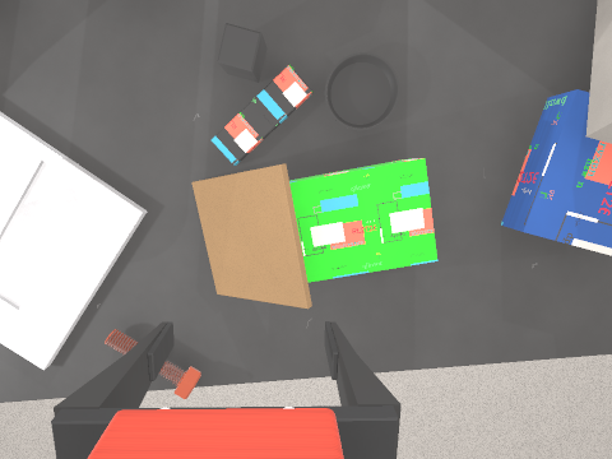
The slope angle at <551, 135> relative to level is 90 degrees.
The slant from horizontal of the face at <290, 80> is 0 degrees.
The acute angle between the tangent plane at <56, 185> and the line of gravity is 90 degrees.
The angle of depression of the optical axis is 80 degrees.
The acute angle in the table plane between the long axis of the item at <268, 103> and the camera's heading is 47 degrees.
